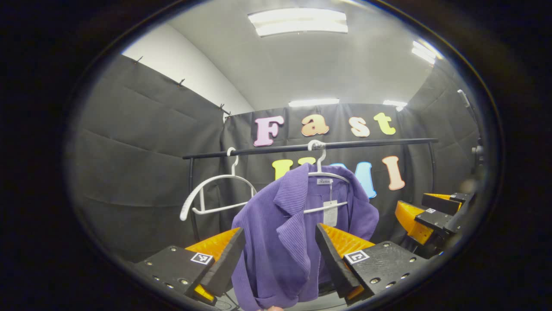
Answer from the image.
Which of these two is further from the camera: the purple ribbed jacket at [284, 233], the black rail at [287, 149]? black rail
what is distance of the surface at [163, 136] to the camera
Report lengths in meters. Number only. 0.744
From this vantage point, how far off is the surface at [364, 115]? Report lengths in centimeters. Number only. 102.3
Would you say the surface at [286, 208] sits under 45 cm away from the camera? Yes.
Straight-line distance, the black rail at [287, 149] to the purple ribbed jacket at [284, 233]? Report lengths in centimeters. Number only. 25.6
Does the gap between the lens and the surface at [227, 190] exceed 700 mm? Yes.
